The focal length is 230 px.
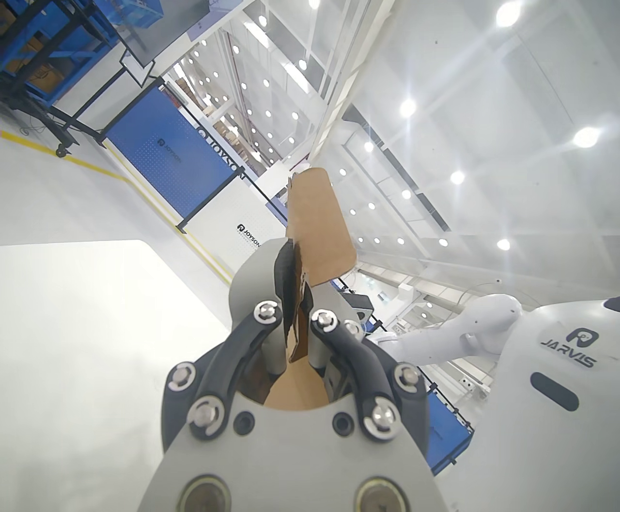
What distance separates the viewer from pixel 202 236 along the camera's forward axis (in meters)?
3.02

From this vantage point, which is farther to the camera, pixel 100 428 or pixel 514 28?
pixel 514 28

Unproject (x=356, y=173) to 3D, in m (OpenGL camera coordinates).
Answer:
(1.630, 2.330, -6.225)

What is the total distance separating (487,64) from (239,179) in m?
3.35

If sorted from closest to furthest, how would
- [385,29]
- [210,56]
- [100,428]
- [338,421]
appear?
[338,421] → [100,428] → [385,29] → [210,56]

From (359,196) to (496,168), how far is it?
366.4cm

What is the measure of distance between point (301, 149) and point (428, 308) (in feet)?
18.57

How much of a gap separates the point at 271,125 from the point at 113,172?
5498 mm

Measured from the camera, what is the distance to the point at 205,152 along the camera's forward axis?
2.88 meters

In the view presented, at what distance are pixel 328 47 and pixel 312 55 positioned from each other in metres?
0.52

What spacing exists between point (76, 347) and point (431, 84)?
4602mm

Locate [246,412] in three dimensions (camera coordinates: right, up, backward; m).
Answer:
(-0.013, -0.041, -0.061)

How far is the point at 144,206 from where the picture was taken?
2653 mm

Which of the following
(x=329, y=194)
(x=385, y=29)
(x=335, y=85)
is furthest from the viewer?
(x=335, y=85)

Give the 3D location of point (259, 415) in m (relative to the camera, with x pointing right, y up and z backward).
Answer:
(-0.010, -0.041, -0.059)

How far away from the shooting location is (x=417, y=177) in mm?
4864

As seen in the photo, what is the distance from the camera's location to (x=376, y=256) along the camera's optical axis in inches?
298.30

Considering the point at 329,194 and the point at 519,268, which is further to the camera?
the point at 519,268

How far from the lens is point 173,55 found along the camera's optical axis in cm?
267.6

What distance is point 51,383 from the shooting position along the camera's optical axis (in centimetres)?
23.4

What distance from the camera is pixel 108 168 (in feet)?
8.35

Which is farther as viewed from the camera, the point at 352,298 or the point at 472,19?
the point at 472,19

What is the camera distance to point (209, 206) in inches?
116.75
